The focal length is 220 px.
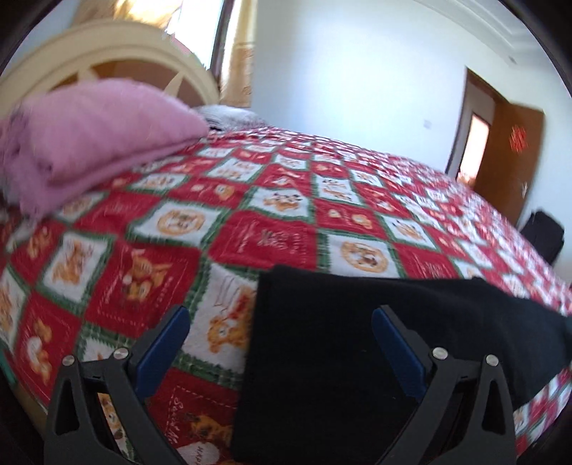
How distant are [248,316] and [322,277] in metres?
0.06

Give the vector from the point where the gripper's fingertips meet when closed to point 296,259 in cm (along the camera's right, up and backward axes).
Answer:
(1.5, 2.1, -6.4)

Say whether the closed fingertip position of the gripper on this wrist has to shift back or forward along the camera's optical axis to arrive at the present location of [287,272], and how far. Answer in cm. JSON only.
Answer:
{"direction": "forward", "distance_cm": 2.9}

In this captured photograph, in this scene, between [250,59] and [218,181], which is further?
[250,59]

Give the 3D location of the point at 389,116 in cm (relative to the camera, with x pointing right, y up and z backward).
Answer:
(118.0, 136.6, -184.8)

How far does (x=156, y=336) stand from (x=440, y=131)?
288.9cm

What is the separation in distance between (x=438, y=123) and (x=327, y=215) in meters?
2.65

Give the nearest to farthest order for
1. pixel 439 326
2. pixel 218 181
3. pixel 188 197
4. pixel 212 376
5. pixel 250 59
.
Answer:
pixel 212 376, pixel 439 326, pixel 188 197, pixel 218 181, pixel 250 59

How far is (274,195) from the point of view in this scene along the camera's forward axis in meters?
0.31

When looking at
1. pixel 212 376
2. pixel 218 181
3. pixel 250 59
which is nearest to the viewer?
pixel 212 376

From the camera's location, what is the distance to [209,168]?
14.83 inches

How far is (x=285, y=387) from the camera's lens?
0.332 ft

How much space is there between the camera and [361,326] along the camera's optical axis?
0.13 meters

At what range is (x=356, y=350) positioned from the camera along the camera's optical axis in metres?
0.12

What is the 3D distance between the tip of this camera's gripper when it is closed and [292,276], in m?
0.03

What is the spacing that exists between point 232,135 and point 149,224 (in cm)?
66.3

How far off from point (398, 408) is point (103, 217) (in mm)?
326

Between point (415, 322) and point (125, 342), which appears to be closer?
point (125, 342)

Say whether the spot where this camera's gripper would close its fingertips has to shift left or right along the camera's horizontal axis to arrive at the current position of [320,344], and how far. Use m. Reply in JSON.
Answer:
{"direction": "right", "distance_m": 0.025}

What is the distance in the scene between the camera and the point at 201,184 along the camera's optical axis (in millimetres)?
300

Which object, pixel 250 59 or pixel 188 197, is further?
pixel 250 59

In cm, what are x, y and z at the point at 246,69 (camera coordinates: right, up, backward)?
(-25.9, 138.3, -132.2)

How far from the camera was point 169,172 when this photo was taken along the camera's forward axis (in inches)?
13.17

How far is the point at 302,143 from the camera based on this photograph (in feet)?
2.67

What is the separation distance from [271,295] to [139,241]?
0.13 meters

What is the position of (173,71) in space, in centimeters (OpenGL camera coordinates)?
(-53.6, 87.1, -74.5)

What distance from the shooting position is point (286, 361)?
11.5 centimetres
